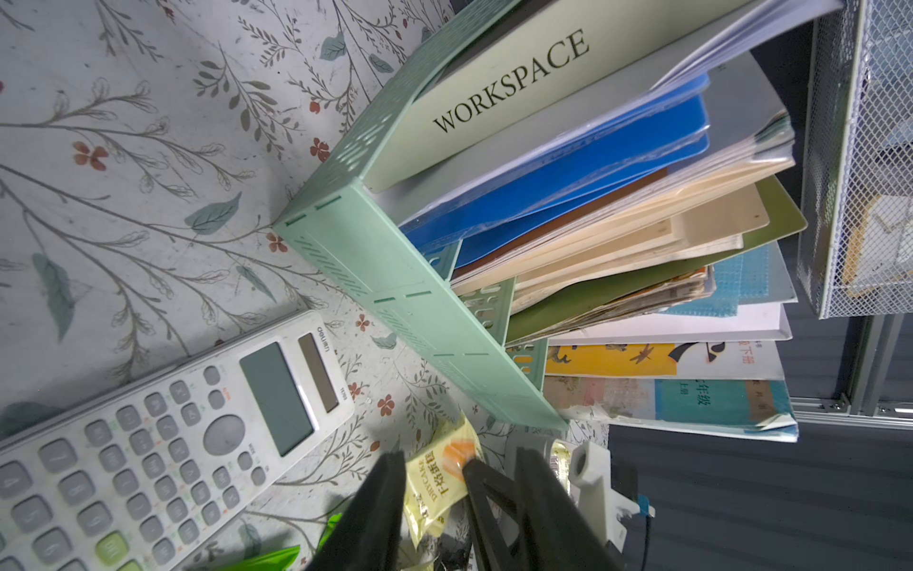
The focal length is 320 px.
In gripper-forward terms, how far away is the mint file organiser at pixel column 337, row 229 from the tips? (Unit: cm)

12.1 cm

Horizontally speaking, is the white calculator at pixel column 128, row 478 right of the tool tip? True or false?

false

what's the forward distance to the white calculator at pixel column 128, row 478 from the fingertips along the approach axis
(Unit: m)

0.024 m

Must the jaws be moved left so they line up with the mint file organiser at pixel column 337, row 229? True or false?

true

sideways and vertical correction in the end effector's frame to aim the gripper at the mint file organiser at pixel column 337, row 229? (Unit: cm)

7.0 cm to the left, 3.0 cm up

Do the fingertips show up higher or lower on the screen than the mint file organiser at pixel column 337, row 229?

lower

